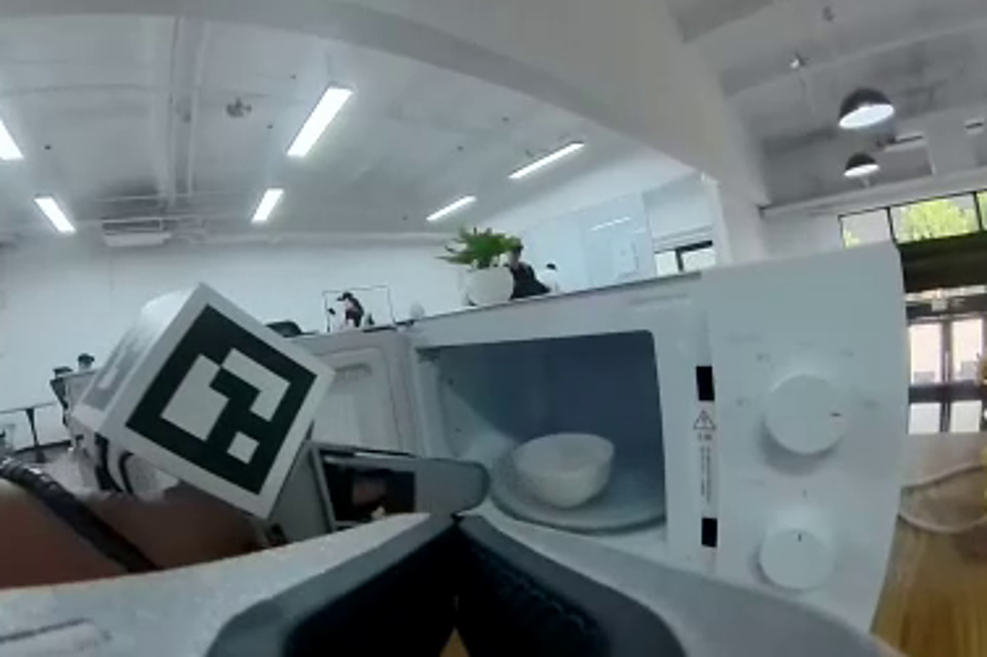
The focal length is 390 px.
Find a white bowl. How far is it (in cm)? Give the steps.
Location: (564, 467)
Endpoints: (514, 471), (611, 471)
Apparent size = 611 − 514 = 97 px
True size ≈ 9.3 cm
Depth = focal length × true size / apparent size = 390 × 9.3 / 97 = 37.4 cm
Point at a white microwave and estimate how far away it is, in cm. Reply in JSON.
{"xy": [799, 425], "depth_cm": 14.6}
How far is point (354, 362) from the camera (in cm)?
42.1
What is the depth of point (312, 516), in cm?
13.9
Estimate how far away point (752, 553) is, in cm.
17.8
